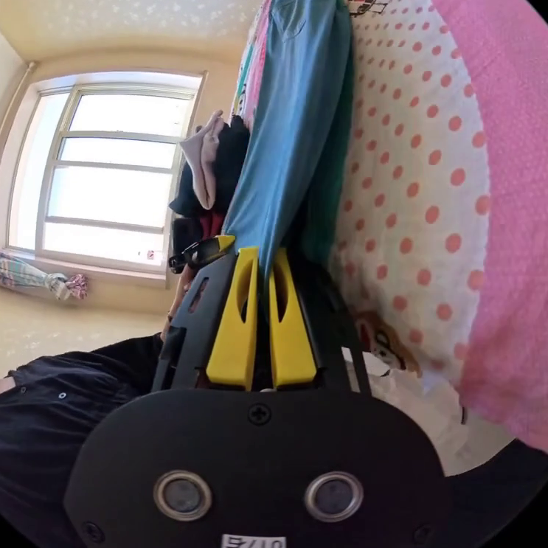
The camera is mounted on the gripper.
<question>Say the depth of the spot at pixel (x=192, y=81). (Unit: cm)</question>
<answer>120.2 cm.</answer>
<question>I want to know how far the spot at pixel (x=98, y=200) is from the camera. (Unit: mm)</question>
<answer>It's roughly 1311 mm from the lens.</answer>
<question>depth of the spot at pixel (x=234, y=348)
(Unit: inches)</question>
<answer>The camera is 2.7 in from the spot at pixel (x=234, y=348).</answer>
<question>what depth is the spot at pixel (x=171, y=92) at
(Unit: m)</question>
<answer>Somewhere near 1.284 m.</answer>
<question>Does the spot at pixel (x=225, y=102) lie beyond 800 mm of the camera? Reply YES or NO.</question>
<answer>YES</answer>
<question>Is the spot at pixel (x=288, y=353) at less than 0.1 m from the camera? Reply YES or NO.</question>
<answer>YES</answer>
